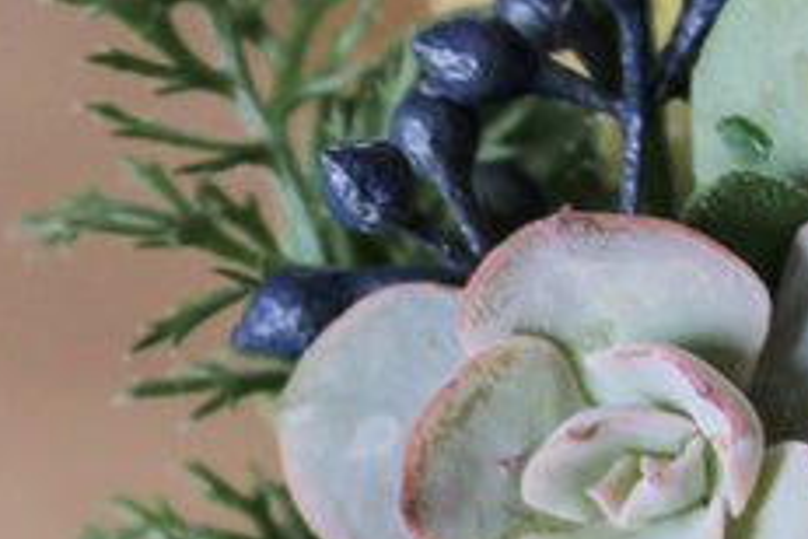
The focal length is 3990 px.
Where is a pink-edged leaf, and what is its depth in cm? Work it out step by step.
Location: (617, 288)
Opposite edges: (473, 274), (767, 302)
Span in the image = sqrt((767 - 473)^2 + (302 - 274)^2) = 295 px
Real span: about 2.0 cm
Depth = focal length * real span / span in the image = 3990 * 2.0 / 295 = 27.1 cm
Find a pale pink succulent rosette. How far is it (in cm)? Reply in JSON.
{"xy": [631, 509], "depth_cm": 26.3}
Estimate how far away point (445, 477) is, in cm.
26.5
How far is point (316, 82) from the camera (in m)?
0.320
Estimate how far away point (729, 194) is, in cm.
27.0
